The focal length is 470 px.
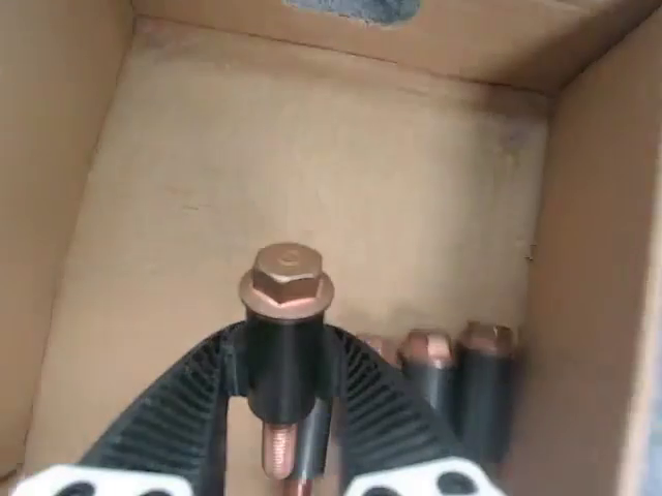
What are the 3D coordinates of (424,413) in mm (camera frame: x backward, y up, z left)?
(-92, -33, -17)

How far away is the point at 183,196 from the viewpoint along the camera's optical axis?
19.2 centimetres

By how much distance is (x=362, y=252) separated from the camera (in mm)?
190

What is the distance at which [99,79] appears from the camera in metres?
0.19

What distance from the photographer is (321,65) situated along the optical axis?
197 millimetres

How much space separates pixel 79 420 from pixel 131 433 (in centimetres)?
12.2

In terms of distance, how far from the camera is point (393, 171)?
193mm

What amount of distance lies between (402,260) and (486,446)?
74 mm

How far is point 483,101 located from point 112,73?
15.5 cm

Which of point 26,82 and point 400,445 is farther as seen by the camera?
point 26,82

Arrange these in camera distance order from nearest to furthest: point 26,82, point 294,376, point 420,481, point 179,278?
point 420,481 < point 294,376 < point 26,82 < point 179,278

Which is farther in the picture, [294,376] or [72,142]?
[72,142]

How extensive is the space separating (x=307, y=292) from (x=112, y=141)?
135 millimetres

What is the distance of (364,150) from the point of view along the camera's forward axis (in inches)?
7.64

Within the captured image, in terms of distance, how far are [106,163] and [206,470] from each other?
15.3 cm

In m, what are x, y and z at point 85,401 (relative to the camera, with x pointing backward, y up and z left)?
(-0.184, -0.060, 0.099)

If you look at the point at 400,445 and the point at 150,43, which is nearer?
the point at 400,445

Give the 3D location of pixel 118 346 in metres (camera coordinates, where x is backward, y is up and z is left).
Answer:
(-0.186, -0.039, 0.087)

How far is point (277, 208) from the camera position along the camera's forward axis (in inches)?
7.54

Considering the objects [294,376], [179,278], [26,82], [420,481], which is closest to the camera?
[420,481]

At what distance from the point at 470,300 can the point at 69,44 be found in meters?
0.18

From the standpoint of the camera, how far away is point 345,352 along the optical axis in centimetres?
11.3

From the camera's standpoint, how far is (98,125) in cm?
19.3
